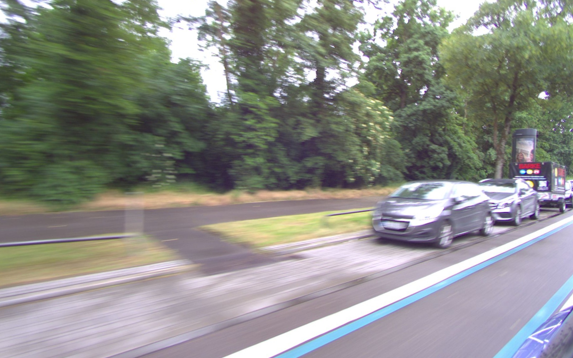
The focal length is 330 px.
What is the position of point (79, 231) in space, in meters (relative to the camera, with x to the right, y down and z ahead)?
(-4.78, 1.17, 7.41)

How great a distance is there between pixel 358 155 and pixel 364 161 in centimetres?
228

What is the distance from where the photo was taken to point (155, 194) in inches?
467

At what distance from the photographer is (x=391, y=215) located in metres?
7.38

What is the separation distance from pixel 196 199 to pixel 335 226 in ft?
18.9

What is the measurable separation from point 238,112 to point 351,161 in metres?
7.24

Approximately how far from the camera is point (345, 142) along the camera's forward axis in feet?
52.3

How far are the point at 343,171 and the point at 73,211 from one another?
14.3 meters

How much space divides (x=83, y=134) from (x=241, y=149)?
232 inches

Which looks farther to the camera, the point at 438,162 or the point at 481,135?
the point at 481,135

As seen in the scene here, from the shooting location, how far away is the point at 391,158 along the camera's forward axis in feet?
74.1

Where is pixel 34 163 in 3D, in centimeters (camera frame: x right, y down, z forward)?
(-876, -52, 1107)

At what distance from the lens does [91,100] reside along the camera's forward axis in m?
9.87

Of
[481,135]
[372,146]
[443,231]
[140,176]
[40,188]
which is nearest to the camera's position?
[443,231]

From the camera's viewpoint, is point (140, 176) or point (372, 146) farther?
point (372, 146)

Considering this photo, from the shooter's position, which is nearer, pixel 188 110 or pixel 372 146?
pixel 188 110

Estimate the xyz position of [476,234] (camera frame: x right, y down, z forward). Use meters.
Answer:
(4.99, 1.41, 8.70)

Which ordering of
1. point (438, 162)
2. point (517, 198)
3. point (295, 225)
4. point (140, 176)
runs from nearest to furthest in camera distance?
point (295, 225) → point (517, 198) → point (140, 176) → point (438, 162)

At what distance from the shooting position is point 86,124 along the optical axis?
9641 millimetres

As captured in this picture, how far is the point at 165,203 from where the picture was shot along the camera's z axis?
11.1 metres

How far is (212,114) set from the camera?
707 inches

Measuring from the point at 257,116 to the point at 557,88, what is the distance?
15636mm

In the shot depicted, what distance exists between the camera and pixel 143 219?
9015mm
